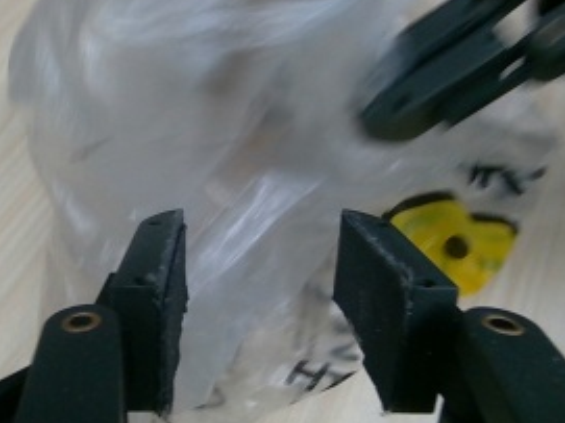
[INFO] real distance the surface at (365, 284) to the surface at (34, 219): 19.2 cm
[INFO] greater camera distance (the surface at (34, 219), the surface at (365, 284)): the surface at (34, 219)
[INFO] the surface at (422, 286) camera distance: 7.6 cm
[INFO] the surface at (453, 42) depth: 12.7 cm
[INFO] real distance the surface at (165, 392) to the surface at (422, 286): 4.6 cm
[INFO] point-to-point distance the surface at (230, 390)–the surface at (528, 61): 16.4 cm
